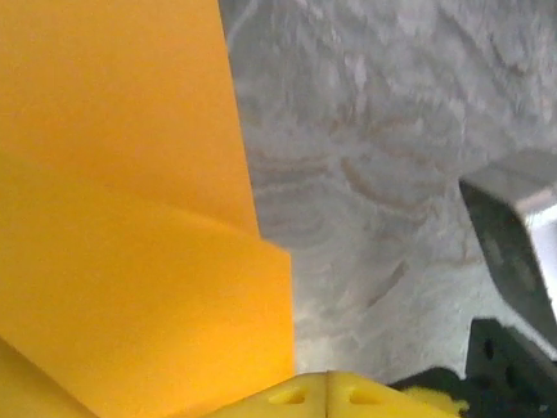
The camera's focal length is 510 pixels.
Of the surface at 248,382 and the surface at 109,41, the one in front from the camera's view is the surface at 109,41.
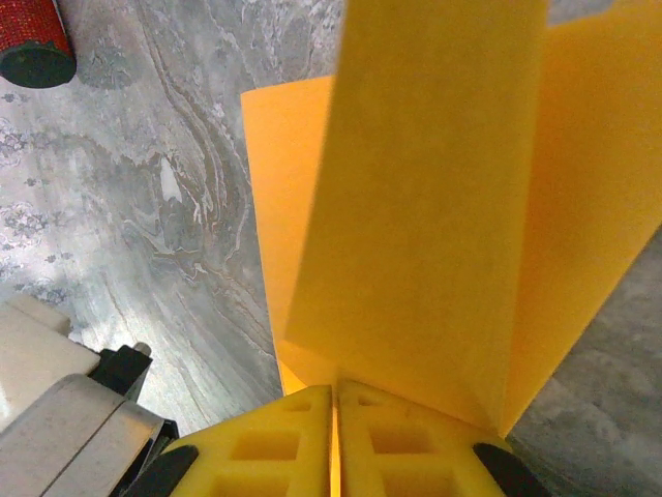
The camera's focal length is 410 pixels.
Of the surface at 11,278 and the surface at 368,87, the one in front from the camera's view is the surface at 368,87.
